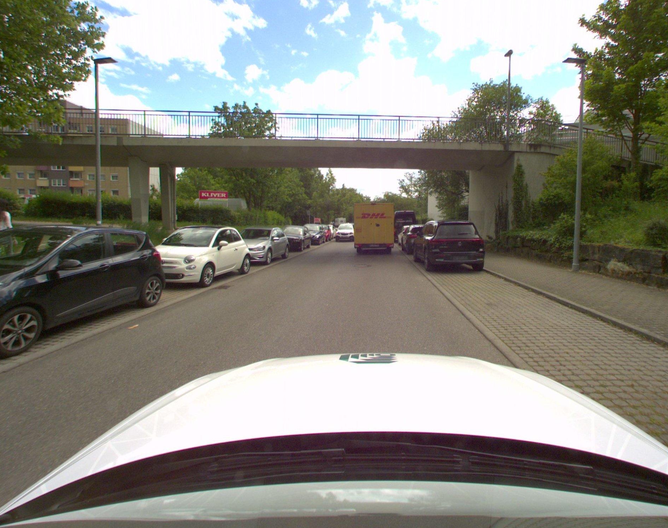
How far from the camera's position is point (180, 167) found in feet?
66.1

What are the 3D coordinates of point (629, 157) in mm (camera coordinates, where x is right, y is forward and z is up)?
(15301, 16021, 5388)

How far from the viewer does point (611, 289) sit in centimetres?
687

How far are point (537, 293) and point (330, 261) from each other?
9.02 meters

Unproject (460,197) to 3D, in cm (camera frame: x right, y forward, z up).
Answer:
(1100, 2842, 562)

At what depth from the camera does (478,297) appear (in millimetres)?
6773

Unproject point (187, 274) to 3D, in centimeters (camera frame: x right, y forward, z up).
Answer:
(-342, 855, -20)

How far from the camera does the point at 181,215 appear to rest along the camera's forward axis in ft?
81.3

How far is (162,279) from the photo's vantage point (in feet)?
23.8

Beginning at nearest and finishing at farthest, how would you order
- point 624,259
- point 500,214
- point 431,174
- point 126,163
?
point 624,259 < point 500,214 < point 126,163 < point 431,174

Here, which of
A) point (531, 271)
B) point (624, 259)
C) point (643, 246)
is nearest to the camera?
point (643, 246)

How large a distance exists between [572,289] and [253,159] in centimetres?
1468

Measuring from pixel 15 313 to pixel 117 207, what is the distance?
2241cm

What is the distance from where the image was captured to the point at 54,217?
23.5 metres

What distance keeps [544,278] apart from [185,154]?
15.9 meters

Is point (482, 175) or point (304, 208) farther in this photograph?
point (304, 208)

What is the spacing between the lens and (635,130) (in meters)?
14.4

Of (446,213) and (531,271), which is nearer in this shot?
(531,271)

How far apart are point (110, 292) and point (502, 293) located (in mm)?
7203

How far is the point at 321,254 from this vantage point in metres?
18.8

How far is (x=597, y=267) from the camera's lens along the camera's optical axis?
913cm

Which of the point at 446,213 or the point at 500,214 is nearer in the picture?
the point at 500,214

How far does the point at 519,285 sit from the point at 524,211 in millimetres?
10433
